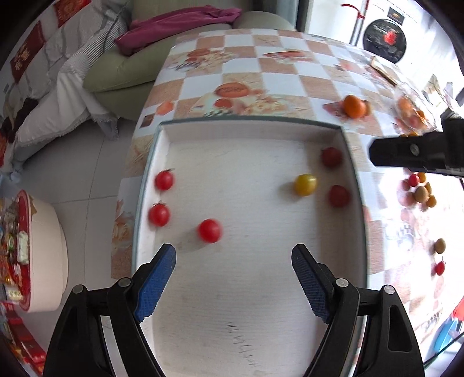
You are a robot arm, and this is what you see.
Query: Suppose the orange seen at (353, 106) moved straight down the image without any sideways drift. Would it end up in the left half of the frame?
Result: no
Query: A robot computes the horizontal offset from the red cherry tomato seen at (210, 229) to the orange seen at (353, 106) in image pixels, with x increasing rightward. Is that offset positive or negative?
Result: positive
